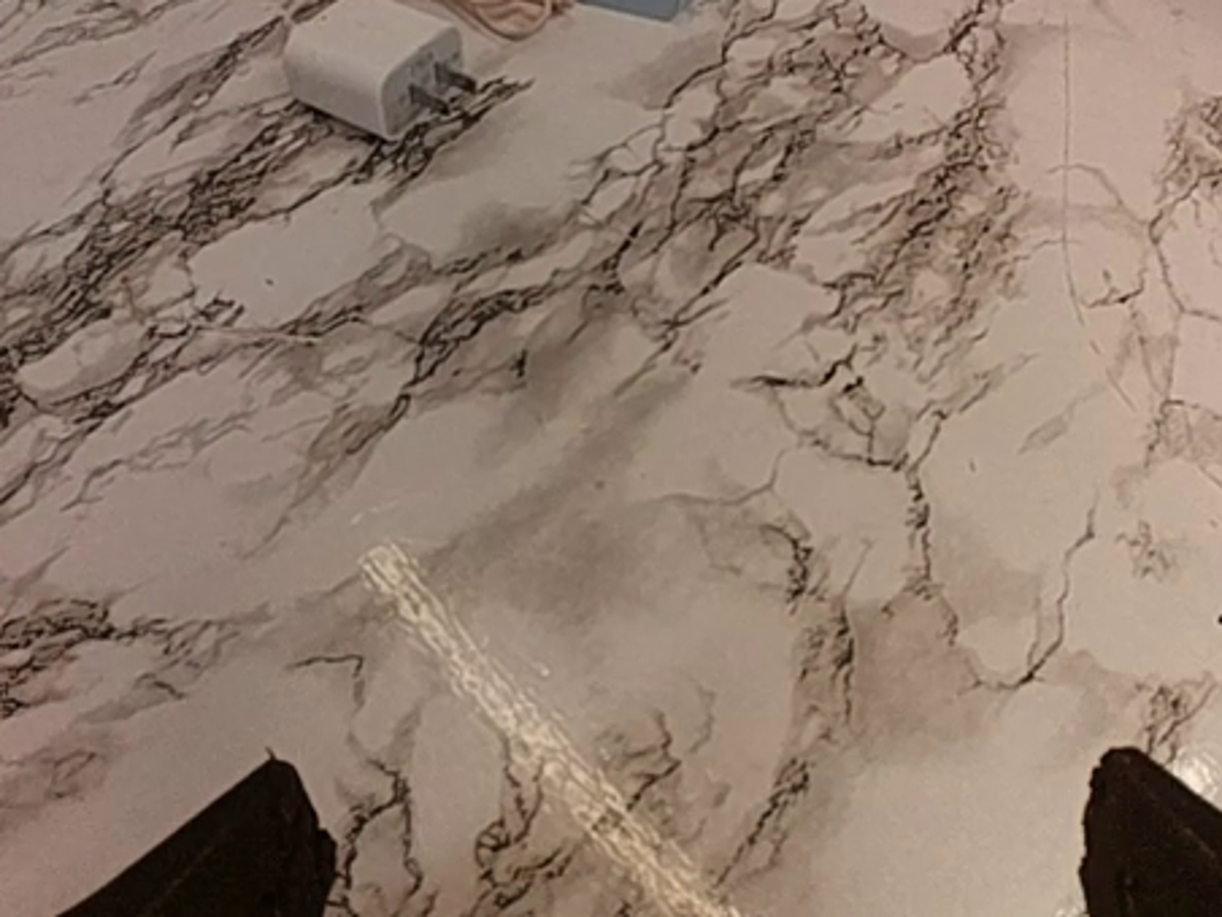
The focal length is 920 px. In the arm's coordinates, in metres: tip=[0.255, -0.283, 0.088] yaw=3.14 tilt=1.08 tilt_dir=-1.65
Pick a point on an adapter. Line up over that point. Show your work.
Adapter: pixel (371, 63)
Going straight down, the gripper lands at: (648, 873)
Error right in the image ~ -0.088 m
Error up in the image ~ 0.206 m
Image right, in the arm's axes = (cos(yaw), sin(yaw)) = (cos(3.14), sin(3.14)) = (-1.000, 0.002)
Image up, in the arm's axes = (-sin(yaw), cos(yaw)) = (-0.002, -1.000)
Move = error right * image right + error up * image up = -0.088 * (-1.000, 0.002) + 0.206 * (-0.002, -1.000) = (0.088, -0.206) m
Target = tip + move = (0.255, -0.283) + (0.088, -0.206) = (0.343, -0.489) m
Length of the move = sqrt(0.088**2 + (-0.206)**2) = 0.224 m
Already lined up (within 0.02 m)? 0.224 >= 0.02, so no
